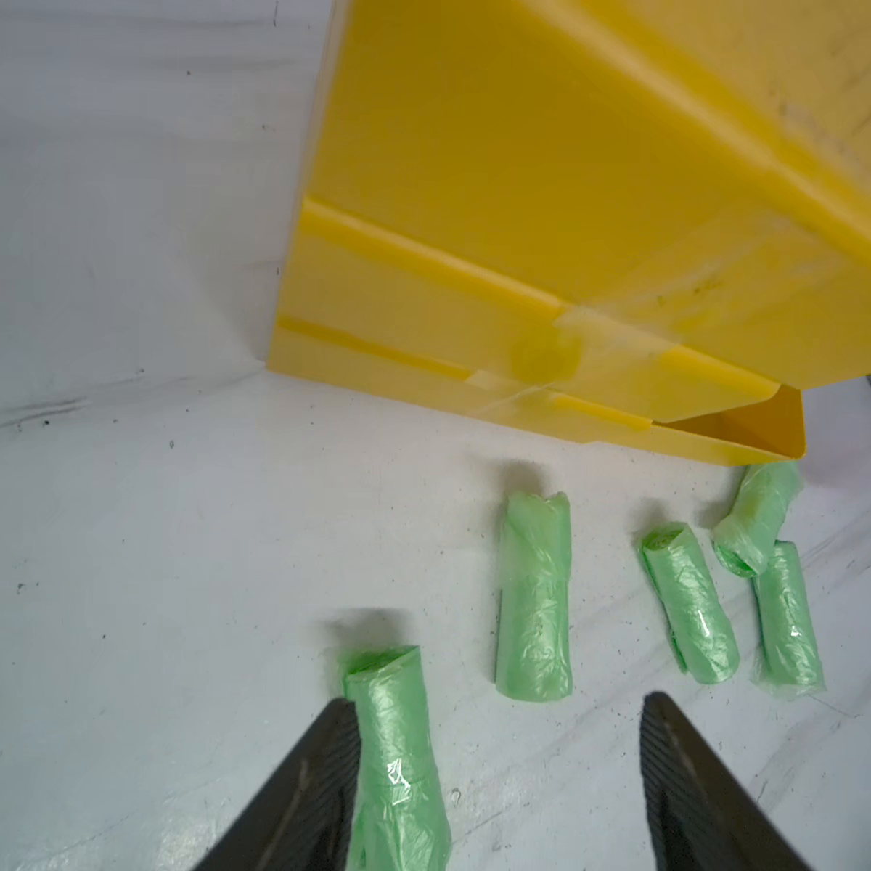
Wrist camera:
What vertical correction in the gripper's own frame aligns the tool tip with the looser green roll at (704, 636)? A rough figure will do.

down: 7 in

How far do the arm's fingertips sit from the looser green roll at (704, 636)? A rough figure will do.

12 in

